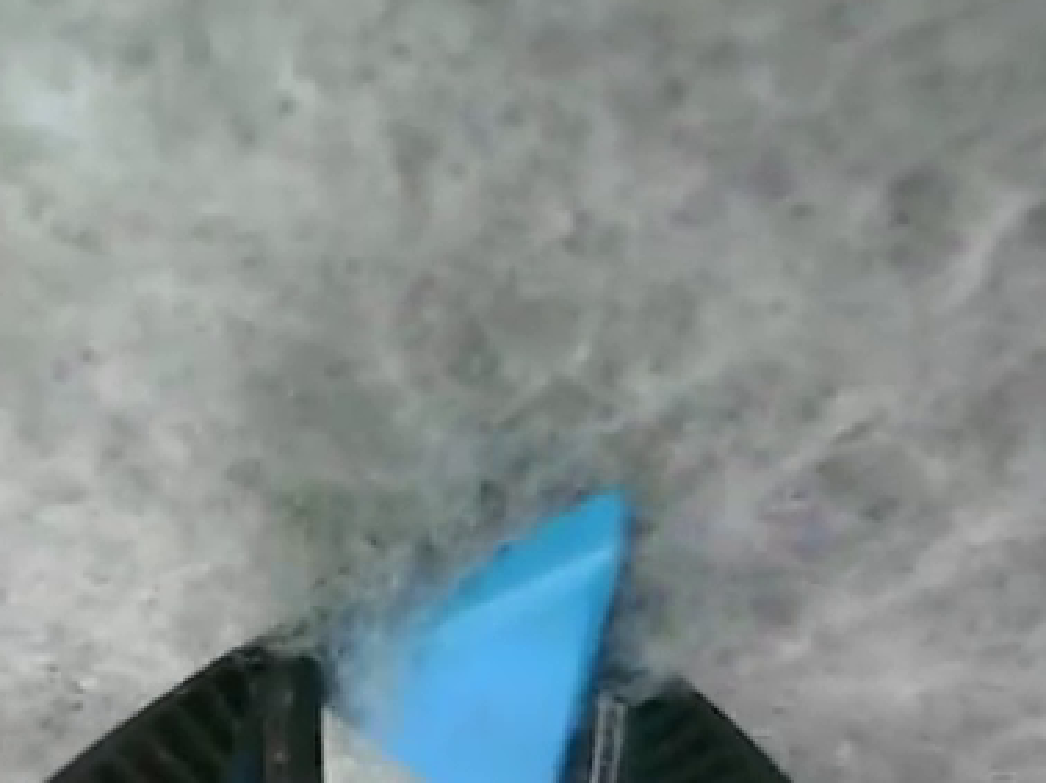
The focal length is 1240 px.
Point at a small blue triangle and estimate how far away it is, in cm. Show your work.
Location: (491, 670)
Endpoints: (383, 637), (590, 685)
Size in the image = √((590 − 383)² + (685 − 637)²) = 212 px
True size ≈ 2.0 cm
Depth = focal length × true size ÷ size in the image = 1240 × 2.0 ÷ 212 = 11.7 cm
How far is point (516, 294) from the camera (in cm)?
9.4
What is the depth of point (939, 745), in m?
0.121
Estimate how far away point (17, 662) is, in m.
0.123
